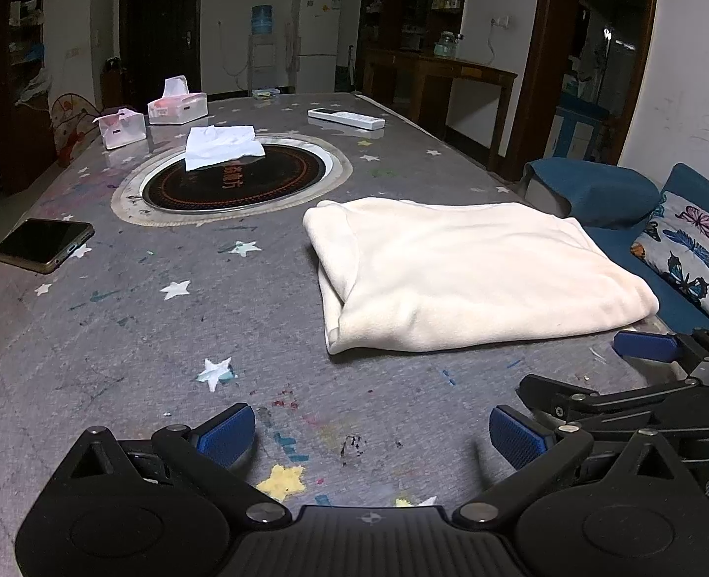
Query: Range to the surface at (525, 353)? Roughly is fine.
Result: The z-distance from the camera to the surface at (525, 353) is 0.22 meters.
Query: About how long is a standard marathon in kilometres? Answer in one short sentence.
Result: A standard marathon is about 42.2 kilometres long.
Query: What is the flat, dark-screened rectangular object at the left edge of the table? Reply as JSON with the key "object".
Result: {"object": "smartphone"}
Query: Tell which is farther away: the cream garment at (469, 277) or the surface at (456, 158).
Result: Given the cream garment at (469, 277) and the surface at (456, 158), the farther one from the lens is the surface at (456, 158).
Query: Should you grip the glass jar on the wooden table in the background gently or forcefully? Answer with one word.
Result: Gently
Query: Which object, the grey star-patterned table at (124, 317) or the surface at (426, 67), has more distance to the camera?
Result: Between the grey star-patterned table at (124, 317) and the surface at (426, 67), the more distant from the lens is the surface at (426, 67).
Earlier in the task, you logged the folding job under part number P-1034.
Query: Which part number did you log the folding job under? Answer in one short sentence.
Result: I logged the folding job under part number P-1034.
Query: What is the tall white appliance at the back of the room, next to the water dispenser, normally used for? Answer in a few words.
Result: Keeping food cold
Query: What's the camera's distance to the surface at (636, 183)? Roughly is fine.
Result: The camera's distance to the surface at (636, 183) comes out to 1.09 meters.
